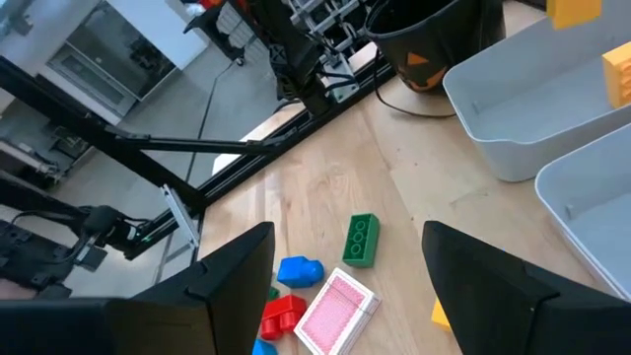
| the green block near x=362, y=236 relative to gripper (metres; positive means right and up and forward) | [0.045, -0.147, 0.247] |
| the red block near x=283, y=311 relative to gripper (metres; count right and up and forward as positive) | [-0.052, -0.230, 0.209] |
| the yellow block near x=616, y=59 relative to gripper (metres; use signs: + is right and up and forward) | [0.251, 0.057, 0.200] |
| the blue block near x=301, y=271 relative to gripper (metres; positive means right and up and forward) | [-0.031, -0.197, 0.244] |
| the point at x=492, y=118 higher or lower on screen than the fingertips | higher |
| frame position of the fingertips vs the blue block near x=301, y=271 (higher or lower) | higher |
